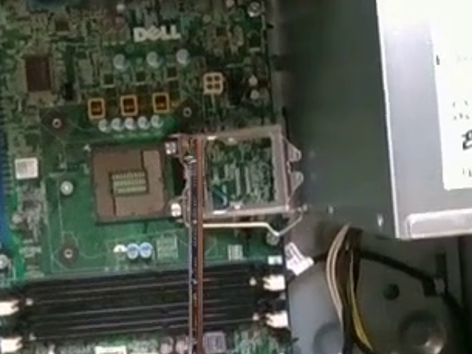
In terms of the image's left and right, which way does the green motherboard at pixel <41, 177> go to reach the processor chip at pixel <127, 173>? Answer: Right.
Is a gripper opening of 0.084 m wide enough to fit around the processor chip at pixel <127, 173>? Return a boolean. Answer: True
